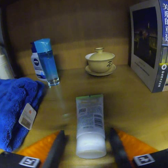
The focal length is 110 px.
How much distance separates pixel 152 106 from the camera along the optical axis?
0.628ft

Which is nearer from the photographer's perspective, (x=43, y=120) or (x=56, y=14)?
(x=43, y=120)

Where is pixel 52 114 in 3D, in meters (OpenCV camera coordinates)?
(-0.064, 0.069, 0.214)

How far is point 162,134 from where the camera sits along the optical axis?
13.1 cm

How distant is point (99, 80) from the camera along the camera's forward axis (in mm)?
313

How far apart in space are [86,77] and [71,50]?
123 millimetres

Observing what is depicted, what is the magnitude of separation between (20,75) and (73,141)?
1.324 feet

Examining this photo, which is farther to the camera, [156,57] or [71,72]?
[71,72]

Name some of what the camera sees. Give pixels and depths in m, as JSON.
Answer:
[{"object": "countertop", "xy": [156, 117], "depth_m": 0.165}]

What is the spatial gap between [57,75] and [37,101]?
0.11m

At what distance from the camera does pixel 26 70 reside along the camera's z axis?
418 millimetres

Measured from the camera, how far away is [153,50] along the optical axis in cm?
19.9

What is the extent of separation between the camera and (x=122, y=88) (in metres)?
0.26

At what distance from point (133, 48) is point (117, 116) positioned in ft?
0.81

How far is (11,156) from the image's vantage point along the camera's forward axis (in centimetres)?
5.9

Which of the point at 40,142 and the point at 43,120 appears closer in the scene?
the point at 40,142

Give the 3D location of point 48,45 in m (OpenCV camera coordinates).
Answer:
(-0.088, -0.110, 0.257)

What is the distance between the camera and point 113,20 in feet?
1.00
